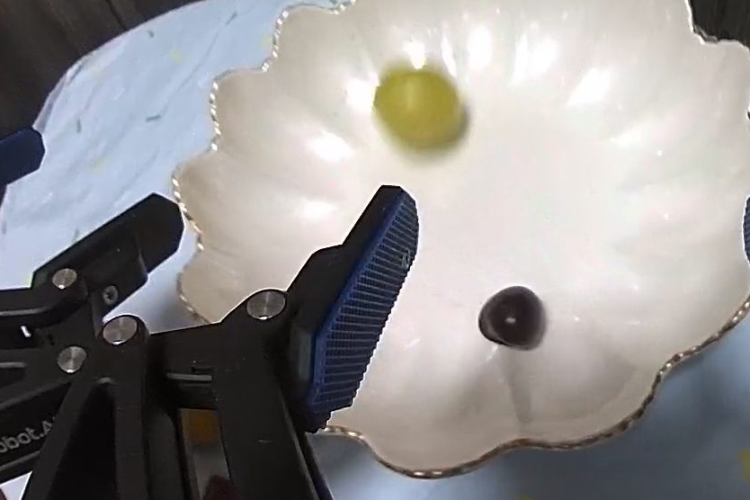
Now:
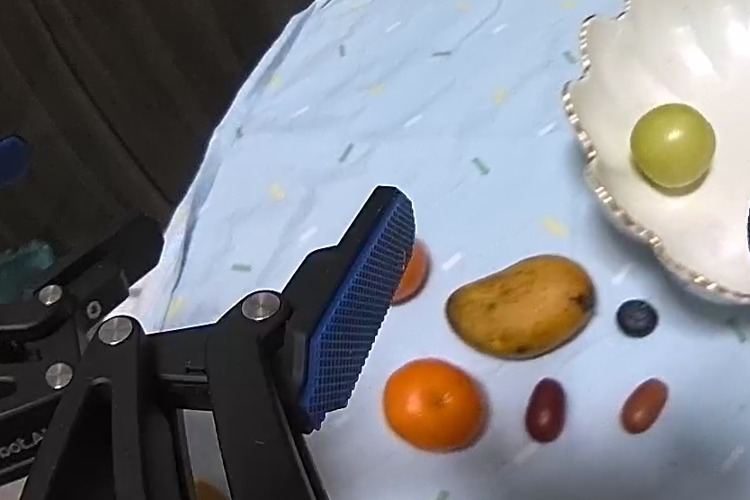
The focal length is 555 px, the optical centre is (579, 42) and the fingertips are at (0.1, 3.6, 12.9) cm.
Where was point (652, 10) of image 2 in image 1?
[312, 46]
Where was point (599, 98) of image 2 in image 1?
[238, 172]
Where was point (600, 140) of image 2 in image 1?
[227, 225]
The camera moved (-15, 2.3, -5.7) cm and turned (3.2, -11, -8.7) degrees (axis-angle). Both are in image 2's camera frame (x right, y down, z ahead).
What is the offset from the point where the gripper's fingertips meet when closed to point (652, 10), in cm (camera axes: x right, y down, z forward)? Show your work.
Match in image 1: (312, 46)
Lens distortion: too large to triangulate
Depth: about 38.1 cm
Right of the camera = (x - centre x) * depth / focal length = (652 - 579) * 38.1 / 555 = 5.0 cm
Down from the camera = (y - centre y) * depth / focal length = (10 - 42) * 38.1 / 555 = -2.2 cm
From the fingertips = (right, down, depth) - fingertips = (5.0, -2.2, 38.1) - (0.1, 3.6, 12.9) = (4.9, -5.8, 25.2) cm
Between the fingers? no
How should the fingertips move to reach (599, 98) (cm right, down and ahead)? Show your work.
Match in image 1: (238, 172)
Lens distortion: too large to triangulate
Depth: about 32.6 cm
Right of the camera = (x - centre x) * depth / focal length = (599 - 579) * 32.6 / 555 = 1.2 cm
Down from the camera = (y - centre y) * depth / focal length = (98 - 42) * 32.6 / 555 = 3.3 cm
From the fingertips = (right, down, depth) - fingertips = (1.2, 3.3, 32.6) - (0.1, 3.6, 12.9) = (1.1, -0.3, 19.7) cm
Between the fingers? no
